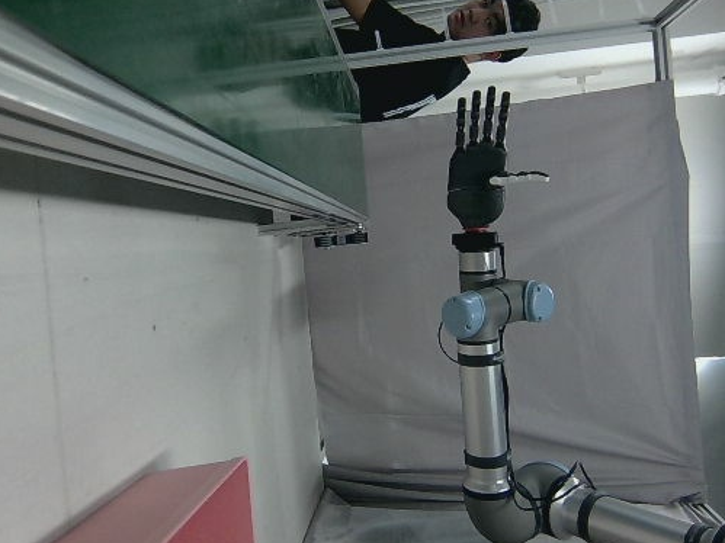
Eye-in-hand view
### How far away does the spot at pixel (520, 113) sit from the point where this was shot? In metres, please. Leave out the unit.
1.654

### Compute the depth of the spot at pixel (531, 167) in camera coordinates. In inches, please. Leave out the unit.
65.0

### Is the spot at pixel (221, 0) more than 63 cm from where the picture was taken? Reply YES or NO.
NO.

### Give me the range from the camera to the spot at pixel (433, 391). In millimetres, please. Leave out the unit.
1699

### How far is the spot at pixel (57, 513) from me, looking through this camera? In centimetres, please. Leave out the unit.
53.7

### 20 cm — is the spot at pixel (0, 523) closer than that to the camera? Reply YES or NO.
NO.

